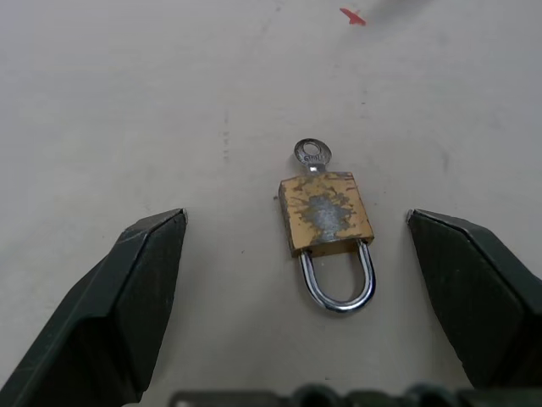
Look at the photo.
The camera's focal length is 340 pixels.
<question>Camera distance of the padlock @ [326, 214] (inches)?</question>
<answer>3.8</answer>
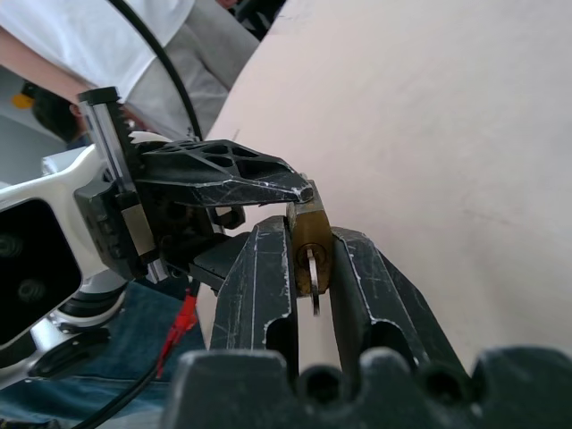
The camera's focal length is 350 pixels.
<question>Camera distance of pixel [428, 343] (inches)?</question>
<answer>2.4</answer>
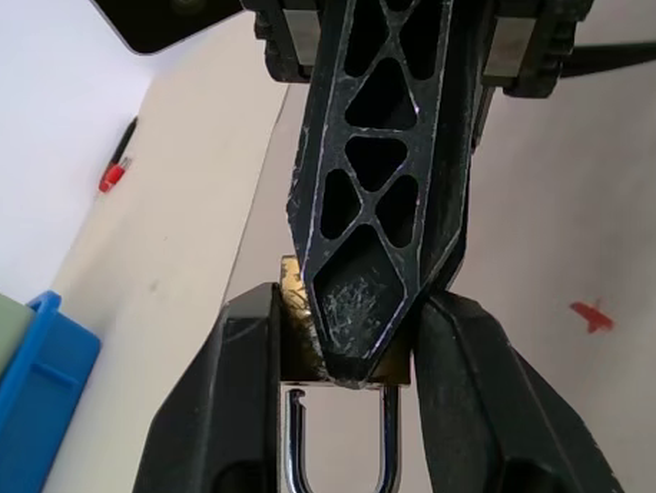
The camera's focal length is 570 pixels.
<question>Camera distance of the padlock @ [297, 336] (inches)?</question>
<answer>3.4</answer>
